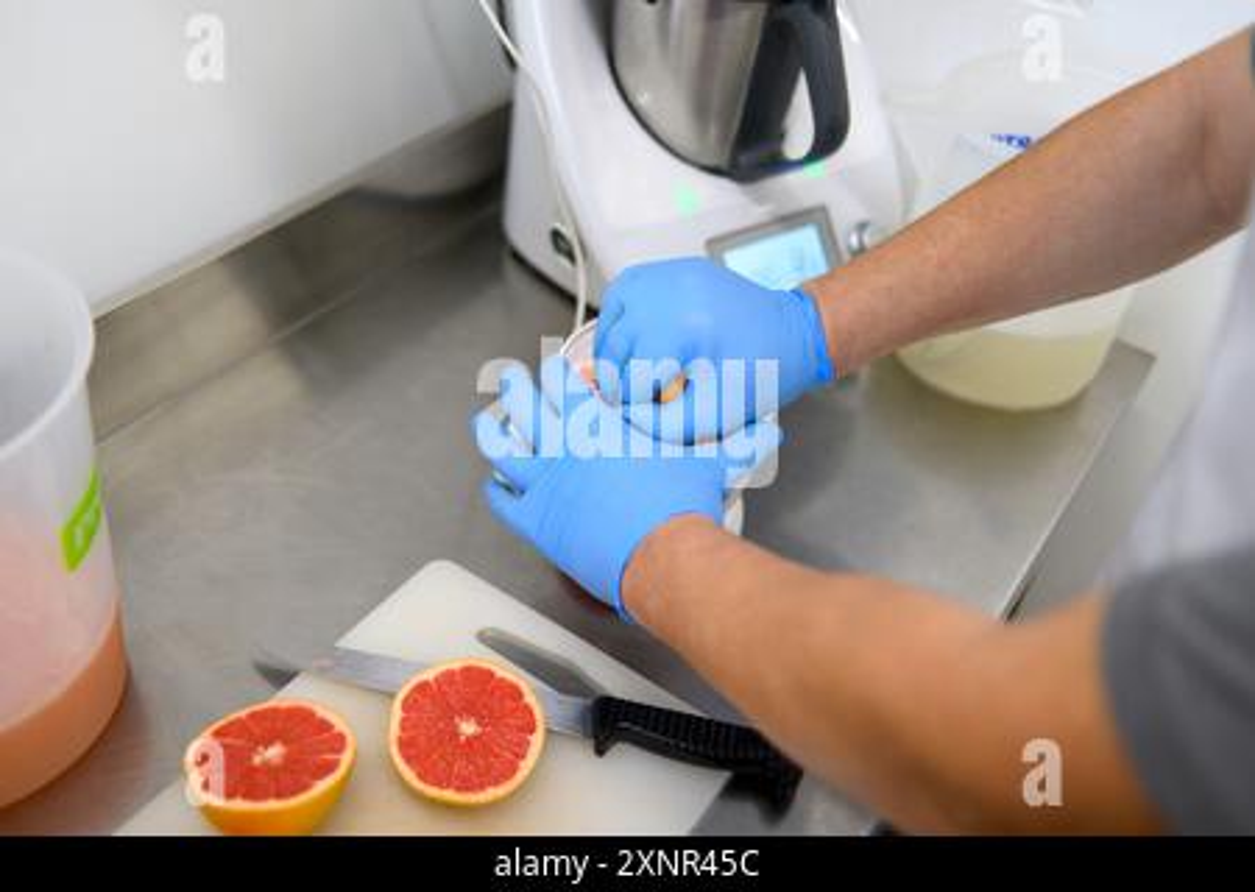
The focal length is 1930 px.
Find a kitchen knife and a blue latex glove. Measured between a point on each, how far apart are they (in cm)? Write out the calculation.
Kitchen knife: at (589, 720), depth ~ 108.2 cm
Blue latex glove: at (598, 475), depth ~ 104.9 cm
Difference across the image ~ 13.8 cm
Depth difference = 108.2 - 104.9 = 3.3 cm
Straight-line distance = sqrt(difference across the image**2 + depth difference**2) = sqrt(13.8**2 + 3.3**2) = 14.2 cm
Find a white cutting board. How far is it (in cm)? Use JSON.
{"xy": [559, 767], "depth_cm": 108.0}
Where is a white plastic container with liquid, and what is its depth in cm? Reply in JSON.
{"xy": [963, 160], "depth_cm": 130.5}
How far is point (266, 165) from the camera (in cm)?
127.3
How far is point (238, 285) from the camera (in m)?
1.266
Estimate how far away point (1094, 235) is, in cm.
111.3
